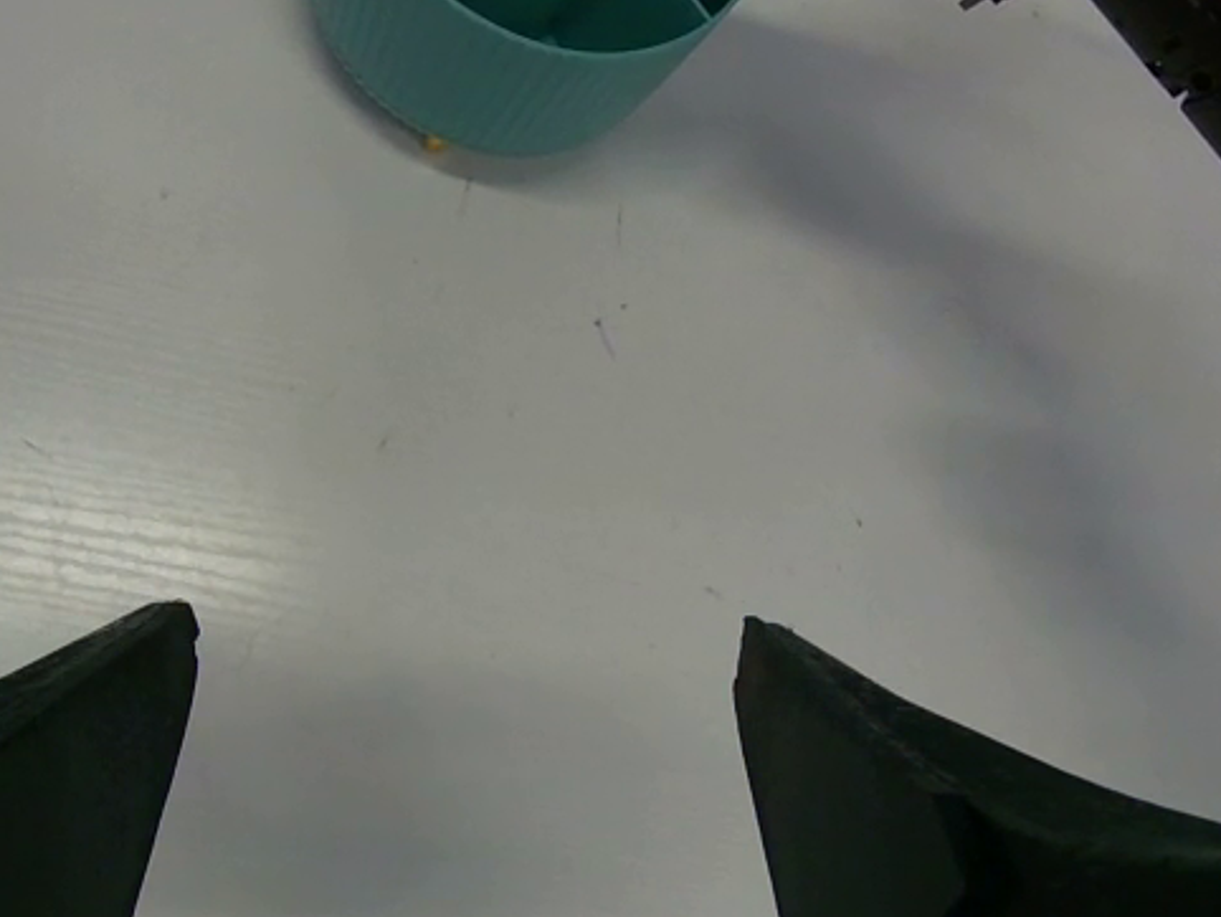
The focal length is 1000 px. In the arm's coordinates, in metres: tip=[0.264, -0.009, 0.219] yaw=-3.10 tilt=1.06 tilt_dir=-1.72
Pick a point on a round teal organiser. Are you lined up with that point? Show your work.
Round teal organiser: pixel (467, 21)
Where the gripper would land if it went straight down: (293, 655)
Offset right in the picture ≈ 0.032 m
Offset up in the picture ≈ 0.183 m
Picture right, in the arm's axes = (cos(yaw), sin(yaw)) = (cos(-3.10), sin(-3.10)) = (-0.999, -0.042)
Picture up, in the arm's axes = (-sin(yaw), cos(yaw)) = (0.042, -0.999)
Move = offset right × picture right + offset up × picture up = 0.032 × (-0.999, -0.042) + 0.183 × (0.042, -0.999) = (-0.024, -0.184) m
Target = tip + move = (0.264, -0.009) + (-0.024, -0.184) = (0.240, -0.193) m
Length of the move = √((-0.024)² + (-0.184)²) = 0.186 m
Lined up (within 0.02 m)? 0.186 ≥ 0.02, so no
